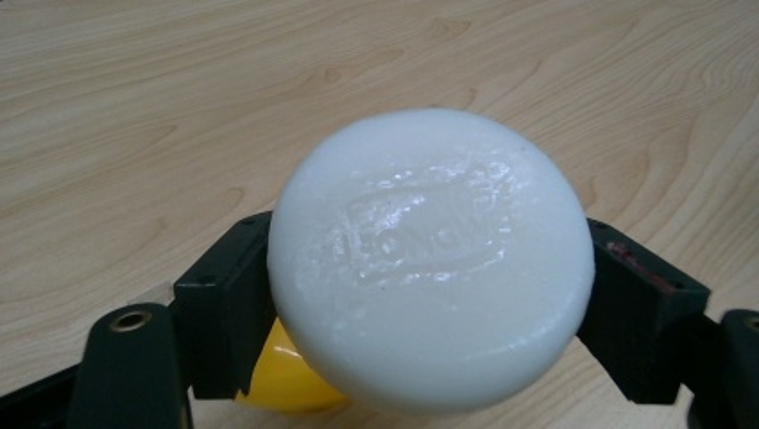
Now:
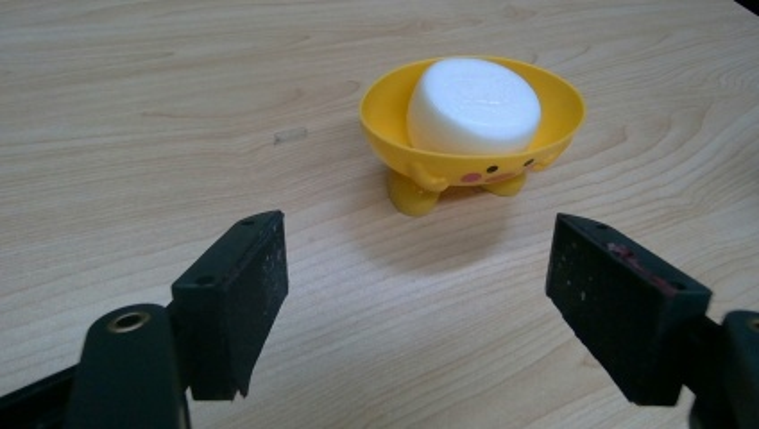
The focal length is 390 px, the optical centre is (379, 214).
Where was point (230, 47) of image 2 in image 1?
[68, 168]
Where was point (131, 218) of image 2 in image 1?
out of view
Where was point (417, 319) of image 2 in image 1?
out of view
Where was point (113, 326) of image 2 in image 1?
on the gripper
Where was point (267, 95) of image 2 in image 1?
[118, 239]
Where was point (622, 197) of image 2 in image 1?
hidden
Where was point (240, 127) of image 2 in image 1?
[80, 303]
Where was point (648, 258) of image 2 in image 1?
on the gripper
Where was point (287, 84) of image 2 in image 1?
[146, 214]
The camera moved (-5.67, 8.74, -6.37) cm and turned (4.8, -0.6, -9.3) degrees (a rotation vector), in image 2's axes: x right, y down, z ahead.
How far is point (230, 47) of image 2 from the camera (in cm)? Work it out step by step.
Match in image 1: (68, 168)
Lens distortion: small
Corrected for the turn = (68, 168) rotated by (-4.8, 0.6, 9.3) degrees = (87, 153)
Shift in x = 87 - 230 = -143 px
Pixels from centre = 87 - 379 = -292 px
Depth = (focal length * move right - pixels from centre * move ahead) / shift = (390 * (-5.67) - (-292) * (-6.37)) / (-143) = (-2211.3 - 1860.04) / (-143) = -4071.34 / (-143) = 28.5 cm
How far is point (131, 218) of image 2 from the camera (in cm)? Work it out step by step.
Match in image 1: out of view, so can't triangulate
Estimated depth ≈ 19.6 cm
